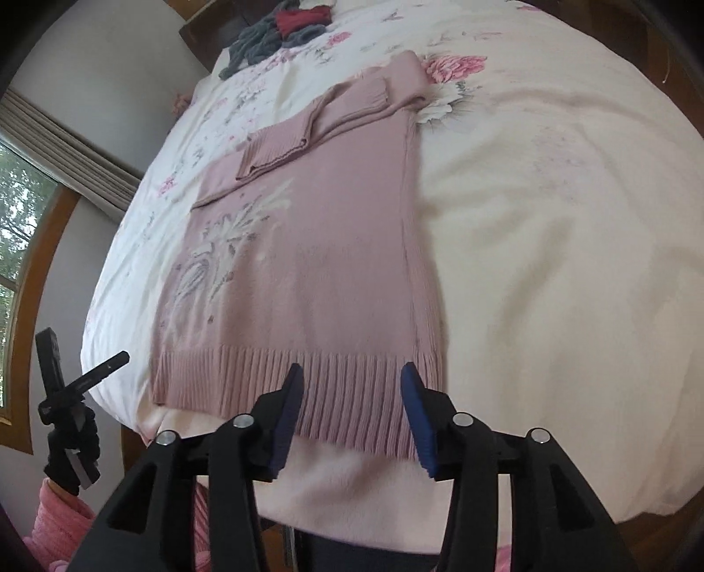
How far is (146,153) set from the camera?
1166 mm

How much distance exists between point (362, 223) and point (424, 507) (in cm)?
23.9

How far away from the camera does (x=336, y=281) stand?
23.3cm

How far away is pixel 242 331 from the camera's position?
0.864 feet

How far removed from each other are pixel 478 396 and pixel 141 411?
487 millimetres

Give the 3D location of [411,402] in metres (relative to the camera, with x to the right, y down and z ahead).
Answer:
(0.023, 0.040, 0.097)

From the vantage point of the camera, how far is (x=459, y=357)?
0.17m

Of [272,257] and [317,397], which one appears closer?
[317,397]

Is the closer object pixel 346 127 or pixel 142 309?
pixel 346 127

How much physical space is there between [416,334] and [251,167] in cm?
39.0

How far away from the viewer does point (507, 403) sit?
14.1 centimetres

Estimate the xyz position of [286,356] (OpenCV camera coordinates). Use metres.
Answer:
(-0.059, 0.051, 0.233)

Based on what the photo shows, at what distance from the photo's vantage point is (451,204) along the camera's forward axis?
204 mm

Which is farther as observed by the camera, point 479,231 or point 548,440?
point 479,231

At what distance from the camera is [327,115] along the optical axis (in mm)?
354

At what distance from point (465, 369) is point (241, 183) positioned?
17.42 inches

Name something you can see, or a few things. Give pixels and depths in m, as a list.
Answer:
- white floral cover [549,220]: 0.161 m
- pink knitted sweater [317,264]: 0.250 m

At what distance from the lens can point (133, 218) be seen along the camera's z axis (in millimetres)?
696
